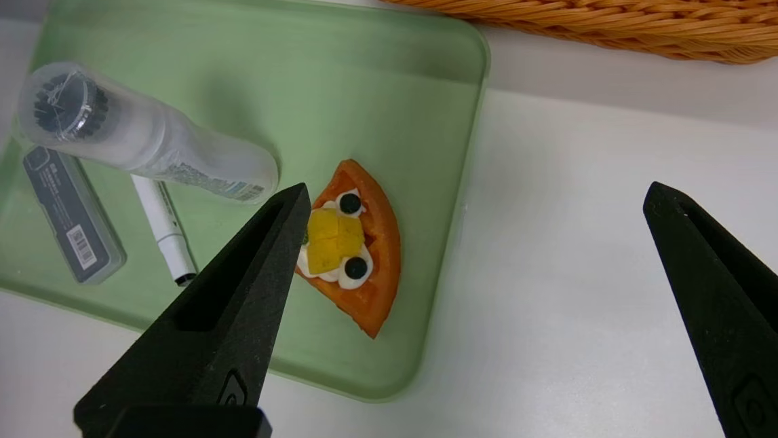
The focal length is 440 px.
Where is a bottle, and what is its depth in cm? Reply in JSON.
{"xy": [85, 117], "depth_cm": 18.3}
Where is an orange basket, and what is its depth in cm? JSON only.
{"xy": [724, 15], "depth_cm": 20.8}
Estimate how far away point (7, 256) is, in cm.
35.9
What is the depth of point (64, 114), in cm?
18.2
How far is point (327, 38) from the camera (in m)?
0.340
